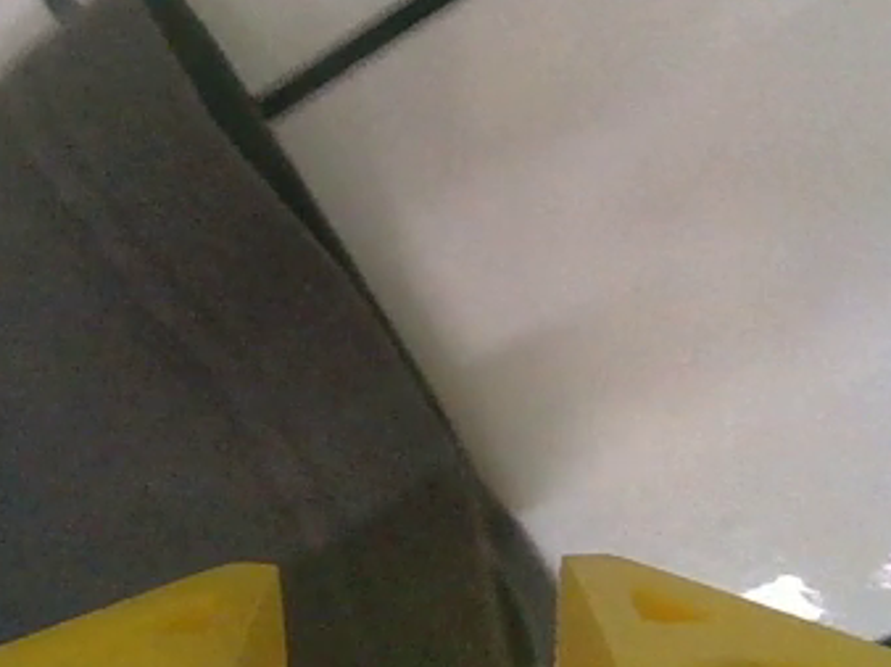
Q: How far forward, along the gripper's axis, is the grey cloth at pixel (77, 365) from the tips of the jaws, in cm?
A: 5.1
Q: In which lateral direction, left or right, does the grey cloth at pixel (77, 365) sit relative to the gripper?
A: left
